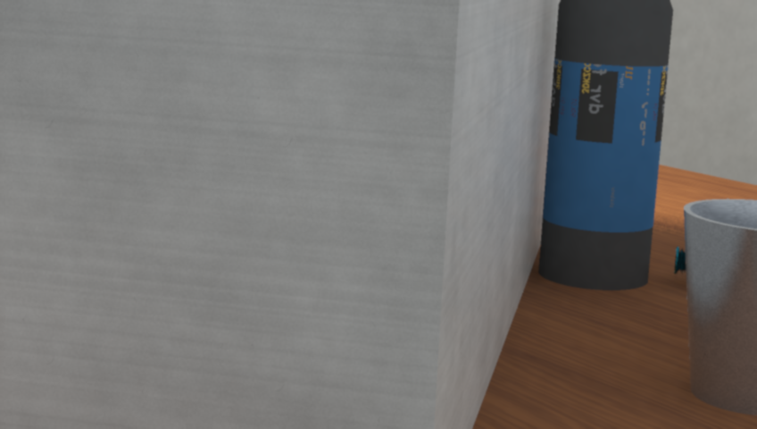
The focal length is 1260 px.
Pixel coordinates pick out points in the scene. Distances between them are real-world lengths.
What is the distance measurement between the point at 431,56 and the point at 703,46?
4.77 m

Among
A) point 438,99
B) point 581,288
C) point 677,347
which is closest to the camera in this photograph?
point 438,99

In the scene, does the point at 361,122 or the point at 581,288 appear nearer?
the point at 361,122

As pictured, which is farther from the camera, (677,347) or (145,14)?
(677,347)

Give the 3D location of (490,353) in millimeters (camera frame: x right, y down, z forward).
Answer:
(57, 71, 642)

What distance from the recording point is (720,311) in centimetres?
61.4

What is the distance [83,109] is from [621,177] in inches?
18.03

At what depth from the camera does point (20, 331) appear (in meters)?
0.48

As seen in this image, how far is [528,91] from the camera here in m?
0.73

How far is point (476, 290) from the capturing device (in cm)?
55.0

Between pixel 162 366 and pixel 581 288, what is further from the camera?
pixel 581 288

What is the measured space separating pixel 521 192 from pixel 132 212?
33.8 centimetres

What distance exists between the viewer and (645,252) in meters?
0.85

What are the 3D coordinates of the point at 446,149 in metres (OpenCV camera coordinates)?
(0.023, -0.022, 0.432)

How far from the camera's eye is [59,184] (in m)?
0.46

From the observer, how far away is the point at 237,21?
0.44 m

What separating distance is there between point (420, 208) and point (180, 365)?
0.11 m

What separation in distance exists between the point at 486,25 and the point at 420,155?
0.09 m

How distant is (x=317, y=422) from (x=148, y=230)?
94 mm

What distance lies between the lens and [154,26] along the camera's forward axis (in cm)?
44.5

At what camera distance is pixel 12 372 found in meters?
0.48

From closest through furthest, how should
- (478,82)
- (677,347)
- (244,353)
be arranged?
(244,353) → (478,82) → (677,347)

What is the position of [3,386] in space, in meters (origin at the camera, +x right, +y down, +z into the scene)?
(-0.145, 0.066, 0.485)
